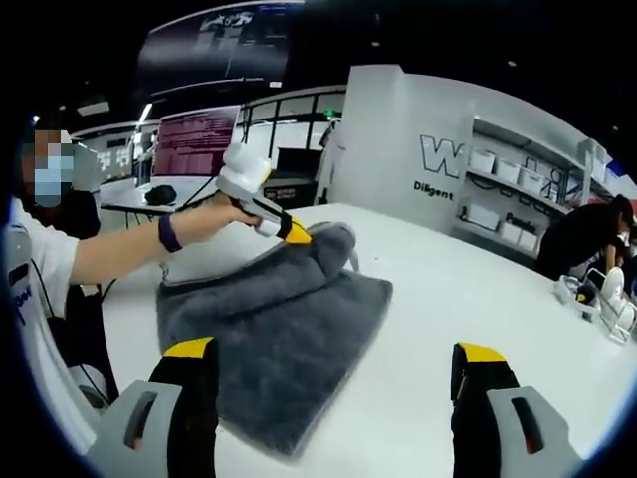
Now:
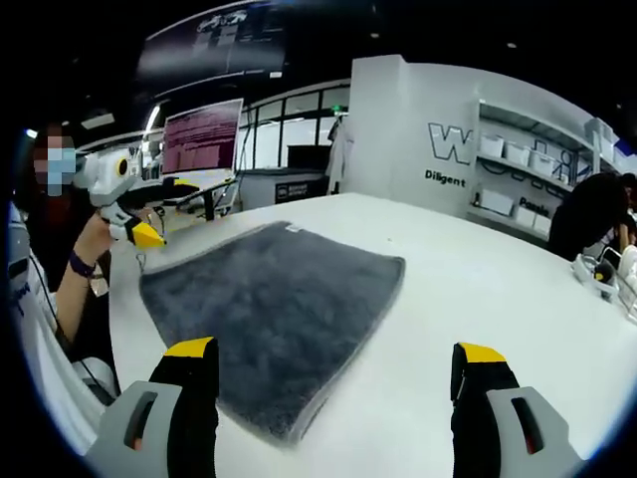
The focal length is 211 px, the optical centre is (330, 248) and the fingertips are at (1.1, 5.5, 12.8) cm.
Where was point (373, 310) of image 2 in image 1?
[361, 335]
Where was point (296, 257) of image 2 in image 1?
[287, 277]
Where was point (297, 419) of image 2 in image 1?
[300, 439]
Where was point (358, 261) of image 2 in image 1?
[347, 283]
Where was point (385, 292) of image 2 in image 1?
[372, 316]
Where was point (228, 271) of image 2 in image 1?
[222, 290]
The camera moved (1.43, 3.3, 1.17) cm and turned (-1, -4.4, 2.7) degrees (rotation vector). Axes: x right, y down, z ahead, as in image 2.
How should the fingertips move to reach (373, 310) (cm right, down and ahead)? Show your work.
Same point in image 1: (361, 335)
Lens distortion: too large to triangulate
Estimated depth ≈ 26.0 cm
Right of the camera ≈ 5.5 cm
Down from the camera ≈ 8.0 cm
Offset = (right, down, depth) - fingertips = (5.5, 8.0, 26.0) - (1.1, 5.5, 12.8) = (4.4, 2.5, 13.2) cm
Between the fingers? no
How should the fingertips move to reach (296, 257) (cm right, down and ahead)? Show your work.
Same point in image 1: (287, 277)
Lens distortion: small
Corrected for the turn = (287, 277) rotated by (1, 4.4, -2.7) degrees = (305, 275)
Parallax in y = 275 - 257 = 18 px
Pixels from centre = 275 - 248 = 27 px
Depth = (focal length · move down - pixels from centre · move ahead) / parallax = (211 · 3.3 - 27 · 1.17) / 18 = (696.3 - 31.59) / 18 = 664.71 / 18 = 36.9 cm
Right of the camera ≈ -6.1 cm
Down from the camera ≈ 1.6 cm
Offset = (right, down, depth) - fingertips = (-6.1, 1.6, 36.9) - (1.1, 5.5, 12.8) = (-7.2, -3.9, 24.1) cm
Between the fingers? no
